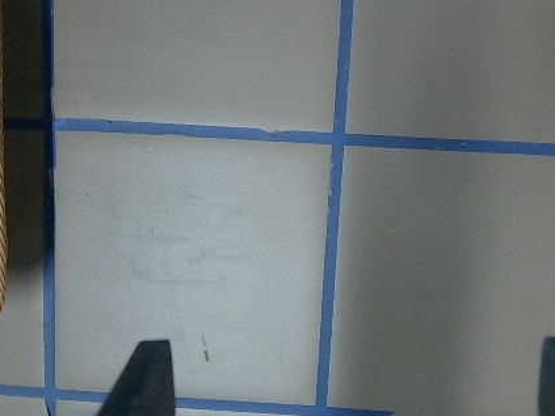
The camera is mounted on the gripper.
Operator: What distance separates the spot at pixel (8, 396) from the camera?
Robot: approx. 55.2 centimetres
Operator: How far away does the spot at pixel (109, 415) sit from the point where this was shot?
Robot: approx. 11.3 centimetres
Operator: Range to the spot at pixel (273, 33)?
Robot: approx. 48.5 centimetres
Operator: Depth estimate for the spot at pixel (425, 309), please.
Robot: approx. 51.0 centimetres
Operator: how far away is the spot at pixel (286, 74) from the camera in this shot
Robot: approx. 48.9 centimetres
